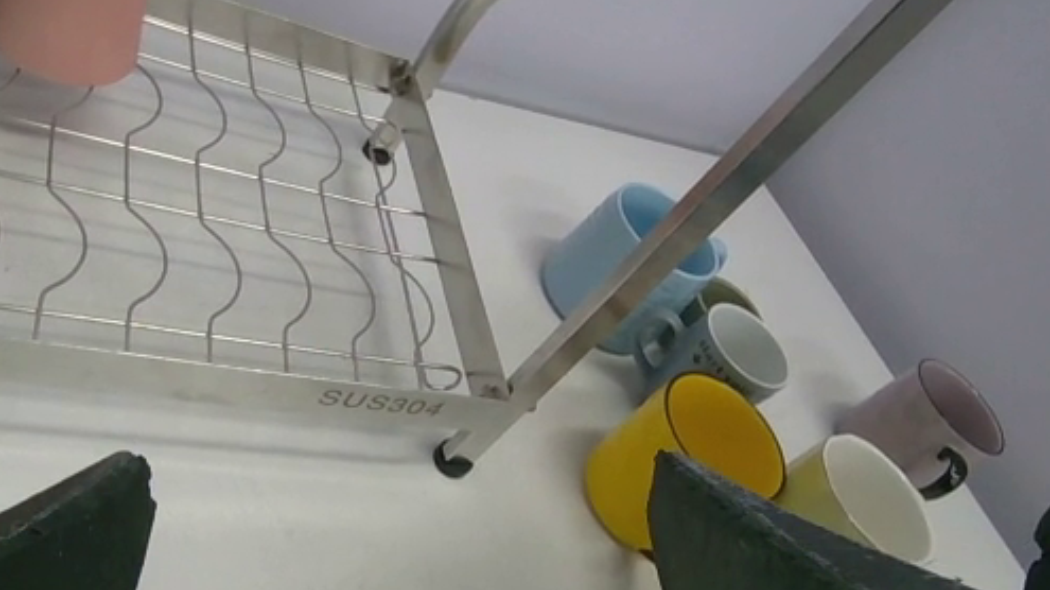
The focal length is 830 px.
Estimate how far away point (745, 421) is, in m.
0.510
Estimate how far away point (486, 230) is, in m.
0.636
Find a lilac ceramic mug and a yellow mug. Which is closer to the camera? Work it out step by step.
Lilac ceramic mug: at (932, 421), depth ≈ 62.2 cm
Yellow mug: at (701, 419), depth ≈ 51.3 cm
Depths: 51.3 < 62.2
Closer: yellow mug
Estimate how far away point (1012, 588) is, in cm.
69.5
